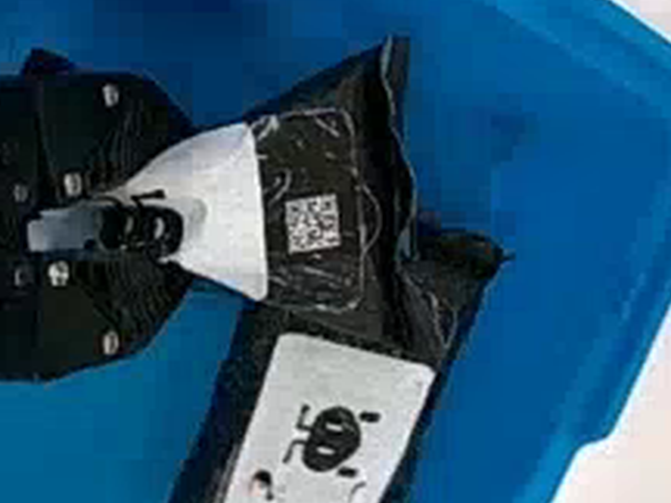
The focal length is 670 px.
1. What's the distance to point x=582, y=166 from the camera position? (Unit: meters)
0.223 meters
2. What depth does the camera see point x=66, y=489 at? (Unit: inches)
9.5 inches
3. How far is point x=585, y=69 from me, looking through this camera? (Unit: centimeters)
18.1 centimeters
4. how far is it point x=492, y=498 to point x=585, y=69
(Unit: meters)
0.145 meters
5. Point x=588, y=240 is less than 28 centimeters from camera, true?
yes
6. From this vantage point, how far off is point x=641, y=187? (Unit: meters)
0.204 meters
